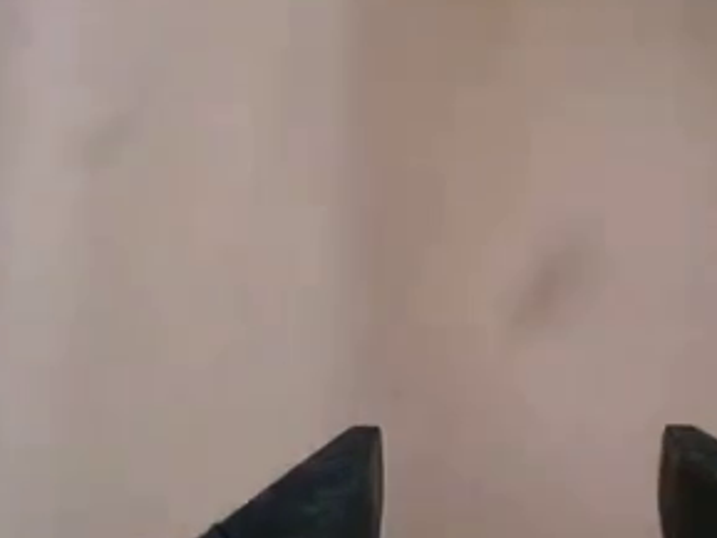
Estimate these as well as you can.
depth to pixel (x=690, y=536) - 9.2 cm
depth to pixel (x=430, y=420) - 18.7 cm
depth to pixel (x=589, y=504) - 17.7 cm
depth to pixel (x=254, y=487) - 18.7 cm
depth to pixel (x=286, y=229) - 20.6 cm
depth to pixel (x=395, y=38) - 22.0 cm
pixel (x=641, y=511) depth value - 17.5 cm
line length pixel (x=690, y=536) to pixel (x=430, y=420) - 9.8 cm
